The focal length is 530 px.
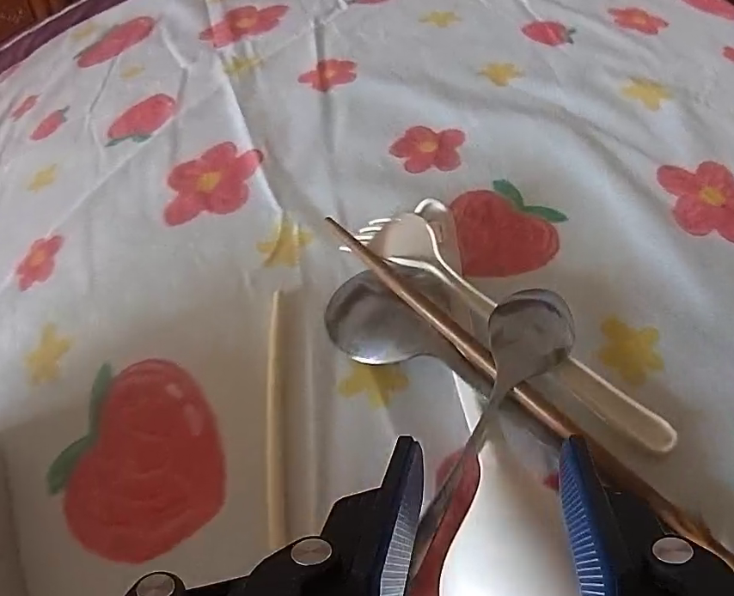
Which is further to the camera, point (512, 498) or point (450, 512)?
point (450, 512)

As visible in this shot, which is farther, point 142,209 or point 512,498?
point 142,209

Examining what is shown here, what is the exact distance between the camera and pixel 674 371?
6.50 inches

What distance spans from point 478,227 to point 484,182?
2.7 centimetres

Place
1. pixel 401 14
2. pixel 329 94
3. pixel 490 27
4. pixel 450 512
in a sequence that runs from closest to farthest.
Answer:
pixel 450 512
pixel 329 94
pixel 490 27
pixel 401 14

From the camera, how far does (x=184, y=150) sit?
275 millimetres

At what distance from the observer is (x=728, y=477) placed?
0.140 metres

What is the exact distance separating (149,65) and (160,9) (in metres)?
0.120

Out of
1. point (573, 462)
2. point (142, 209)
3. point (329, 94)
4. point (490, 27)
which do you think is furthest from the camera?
point (490, 27)

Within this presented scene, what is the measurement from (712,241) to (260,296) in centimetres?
19.3

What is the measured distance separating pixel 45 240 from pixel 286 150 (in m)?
0.148

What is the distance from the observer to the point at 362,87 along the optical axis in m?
0.282

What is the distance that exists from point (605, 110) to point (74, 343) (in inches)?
11.29

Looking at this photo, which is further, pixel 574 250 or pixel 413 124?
pixel 413 124

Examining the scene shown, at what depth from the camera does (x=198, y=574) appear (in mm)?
154

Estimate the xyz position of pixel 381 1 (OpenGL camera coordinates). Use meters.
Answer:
(-0.001, 0.216, -0.346)

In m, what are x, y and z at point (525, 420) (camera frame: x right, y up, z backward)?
(0.051, -0.040, -0.163)

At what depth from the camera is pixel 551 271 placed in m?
0.197

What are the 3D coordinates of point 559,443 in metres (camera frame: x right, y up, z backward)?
(0.060, -0.047, -0.157)

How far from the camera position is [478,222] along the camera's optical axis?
21.5 centimetres

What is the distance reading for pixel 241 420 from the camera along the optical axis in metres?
0.183

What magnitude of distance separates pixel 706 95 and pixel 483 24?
150mm

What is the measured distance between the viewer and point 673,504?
139mm
